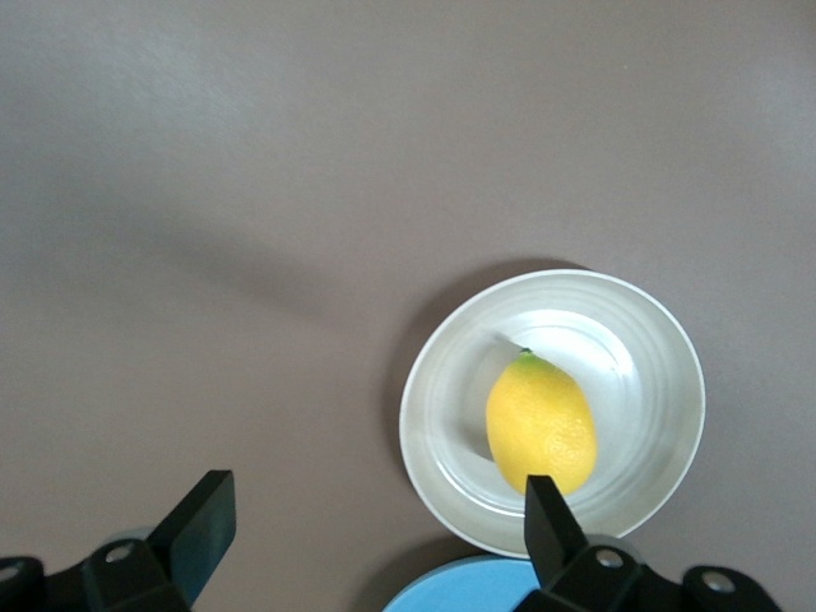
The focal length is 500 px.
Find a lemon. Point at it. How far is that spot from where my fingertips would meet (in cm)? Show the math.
Where the fingertips would meet: pixel (381, 498), depth ≈ 16.4 cm
Lemon: pixel (541, 426), depth ≈ 27.6 cm
Ahead = object depth - fingertip depth = 27.6 - 16.4 = 11.2 cm
Right of the fingertips ≈ 8.3 cm
Down from the fingertips ≈ 0.2 cm
Straight-line distance = √(ahead² + right² + down²) = √(11.2² + 8.3² + 0.2²) = 13.9 cm
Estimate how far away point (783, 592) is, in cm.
38.3
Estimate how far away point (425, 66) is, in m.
0.29
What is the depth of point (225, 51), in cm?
28.4
